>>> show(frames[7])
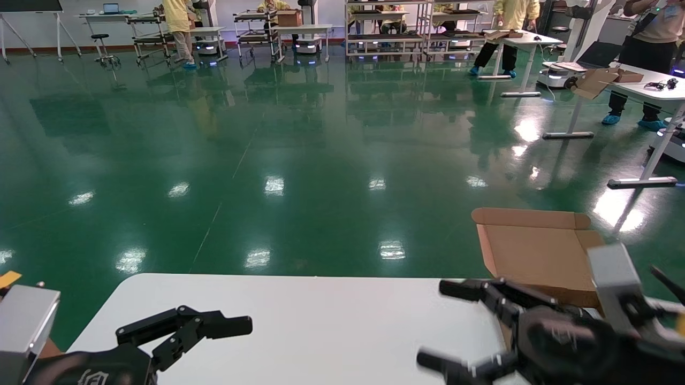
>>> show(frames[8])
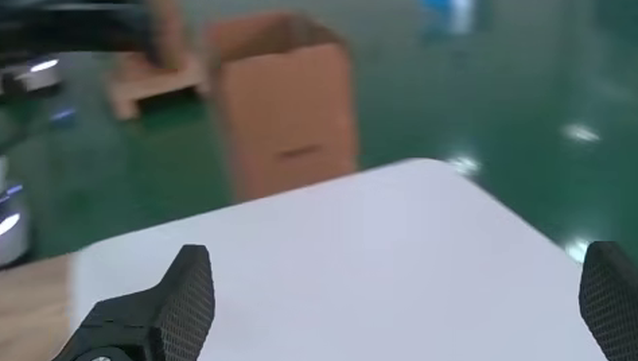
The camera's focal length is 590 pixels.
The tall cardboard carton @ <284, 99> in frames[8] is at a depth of 1.25 meters.
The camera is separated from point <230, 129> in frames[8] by 1.27 meters.
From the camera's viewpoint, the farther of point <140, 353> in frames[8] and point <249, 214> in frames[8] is point <249, 214> in frames[8].
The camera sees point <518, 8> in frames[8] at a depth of 4.03 meters.
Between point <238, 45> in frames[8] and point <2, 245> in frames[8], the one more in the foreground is point <238, 45> in frames[8].
